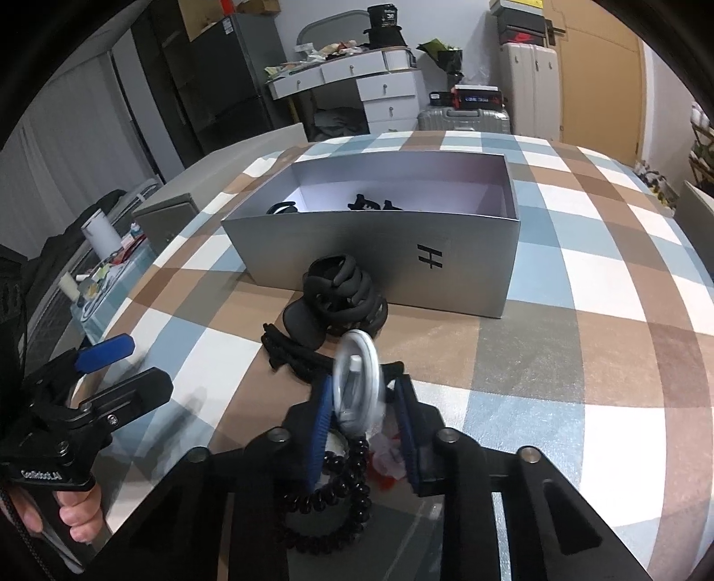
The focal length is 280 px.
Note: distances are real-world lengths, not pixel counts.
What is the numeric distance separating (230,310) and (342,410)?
0.452 feet

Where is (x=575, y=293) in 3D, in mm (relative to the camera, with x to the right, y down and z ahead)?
(138, -11, 142)

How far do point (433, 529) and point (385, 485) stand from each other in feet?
0.10

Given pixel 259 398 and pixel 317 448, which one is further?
pixel 259 398

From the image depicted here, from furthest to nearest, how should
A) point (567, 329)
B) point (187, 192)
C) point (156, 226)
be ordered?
point (156, 226)
point (187, 192)
point (567, 329)

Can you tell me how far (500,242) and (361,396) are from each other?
0.09 m

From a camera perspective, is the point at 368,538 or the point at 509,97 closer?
the point at 368,538

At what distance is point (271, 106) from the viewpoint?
1.48 meters

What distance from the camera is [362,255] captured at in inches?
5.79

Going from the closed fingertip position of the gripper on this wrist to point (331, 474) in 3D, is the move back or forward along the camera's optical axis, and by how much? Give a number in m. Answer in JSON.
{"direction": "back", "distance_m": 0.023}

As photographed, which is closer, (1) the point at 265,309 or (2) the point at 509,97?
(1) the point at 265,309

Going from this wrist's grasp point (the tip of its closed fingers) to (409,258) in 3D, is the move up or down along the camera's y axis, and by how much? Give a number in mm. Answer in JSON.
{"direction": "up", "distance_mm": 63}

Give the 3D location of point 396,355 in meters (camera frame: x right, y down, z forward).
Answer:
(0.017, 0.024, 0.146)

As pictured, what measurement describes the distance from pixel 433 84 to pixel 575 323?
2014mm

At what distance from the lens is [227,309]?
203mm

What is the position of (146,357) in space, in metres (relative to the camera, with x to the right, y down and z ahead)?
(-0.198, 0.042, 0.189)

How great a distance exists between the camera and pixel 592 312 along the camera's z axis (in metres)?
0.13

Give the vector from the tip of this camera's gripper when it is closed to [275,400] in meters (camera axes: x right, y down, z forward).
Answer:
(-0.051, 0.013, 0.012)

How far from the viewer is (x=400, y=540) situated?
8.4cm

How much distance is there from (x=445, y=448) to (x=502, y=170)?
178mm

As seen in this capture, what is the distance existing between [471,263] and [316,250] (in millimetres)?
87

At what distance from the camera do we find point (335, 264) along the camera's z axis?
0.14 meters

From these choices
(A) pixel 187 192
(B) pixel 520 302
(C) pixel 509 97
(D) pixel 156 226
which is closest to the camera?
(B) pixel 520 302

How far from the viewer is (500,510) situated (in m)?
0.08

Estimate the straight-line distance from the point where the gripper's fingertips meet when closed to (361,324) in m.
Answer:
0.03

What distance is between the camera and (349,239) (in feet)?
0.46

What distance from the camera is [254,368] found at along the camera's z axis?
15.9 centimetres
